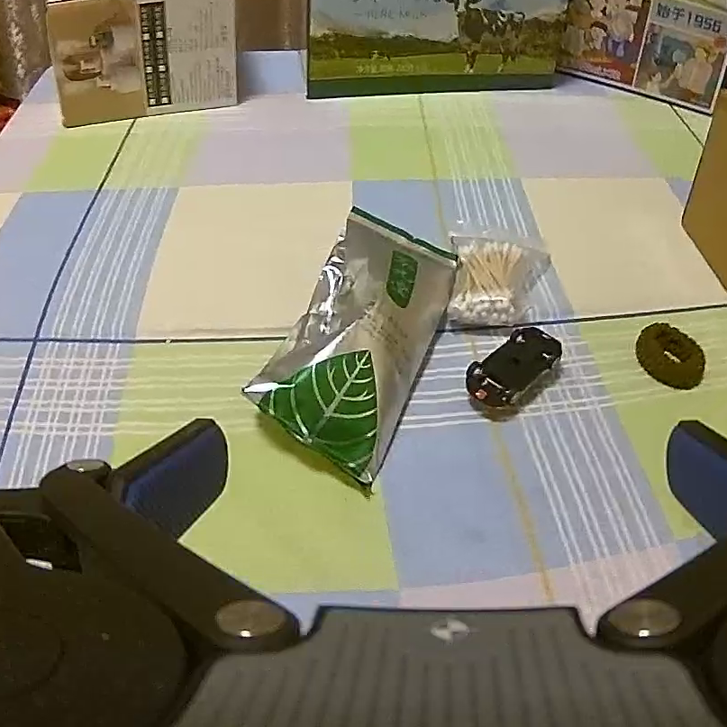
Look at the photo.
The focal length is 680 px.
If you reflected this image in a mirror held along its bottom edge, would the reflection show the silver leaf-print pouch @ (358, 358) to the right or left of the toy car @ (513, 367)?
left
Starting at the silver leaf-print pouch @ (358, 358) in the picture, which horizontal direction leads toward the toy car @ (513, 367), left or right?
right
